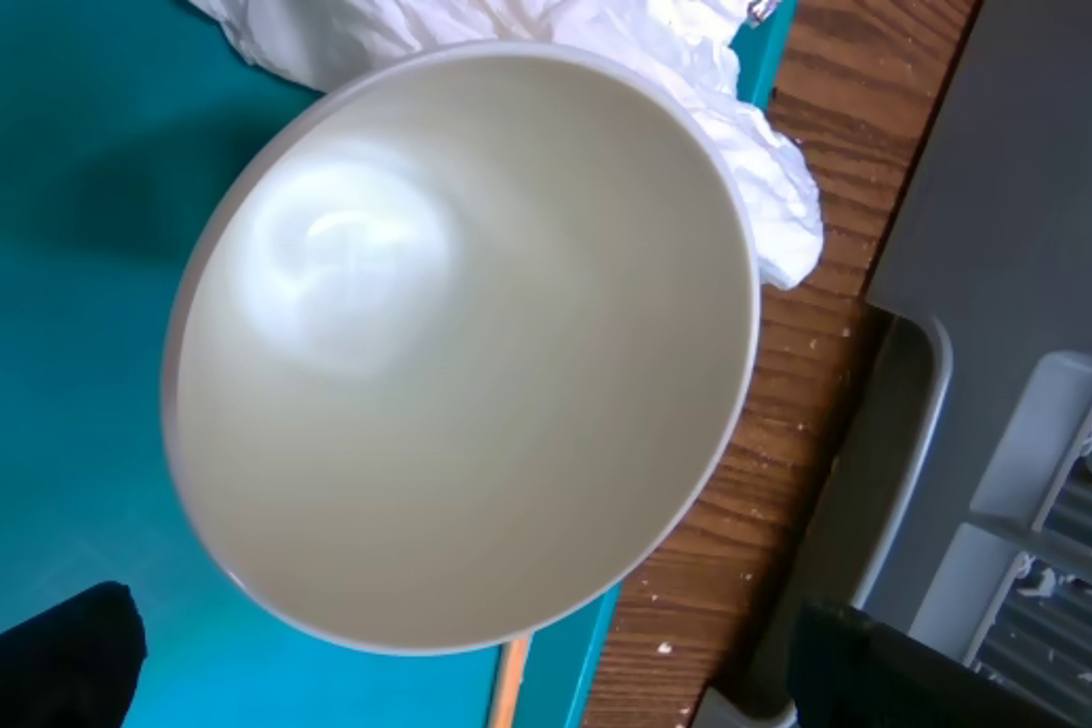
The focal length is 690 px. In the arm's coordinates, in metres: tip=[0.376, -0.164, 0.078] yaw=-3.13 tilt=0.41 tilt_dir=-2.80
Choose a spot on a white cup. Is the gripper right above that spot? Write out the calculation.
White cup: at (466, 360)
Going straight down, the gripper lands at: (460, 622)
Error right in the image ≈ 0.018 m
Error up in the image ≈ 0.024 m
Image right, in the arm's axes = (cos(yaw), sin(yaw)) = (cos(-3.13), sin(-3.13)) = (-1.000, -0.012)
Image up, in the arm's axes = (-sin(yaw), cos(yaw)) = (0.012, -1.000)
Move = error right × image right + error up × image up = 0.018 × (-1.000, -0.012) + 0.024 × (0.012, -1.000) = (-0.018, -0.024) m
New position = tip + move = (0.376, -0.164) + (-0.018, -0.024) = (0.358, -0.188) m
Distance to move = √((-0.018)² + (-0.024)²) = 0.030 m
Lined up (within 0.02 m)? 0.030 ≥ 0.02, so no
